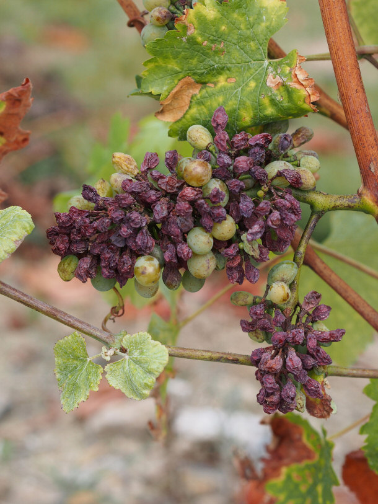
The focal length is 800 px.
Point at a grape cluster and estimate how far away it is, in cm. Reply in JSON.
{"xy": [184, 212], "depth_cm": 37.1}
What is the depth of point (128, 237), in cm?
37.8
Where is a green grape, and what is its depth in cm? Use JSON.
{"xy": [147, 270], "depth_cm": 37.8}
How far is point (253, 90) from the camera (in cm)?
41.4
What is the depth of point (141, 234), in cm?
37.4
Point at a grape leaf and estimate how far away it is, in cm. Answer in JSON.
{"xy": [75, 371], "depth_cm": 39.7}
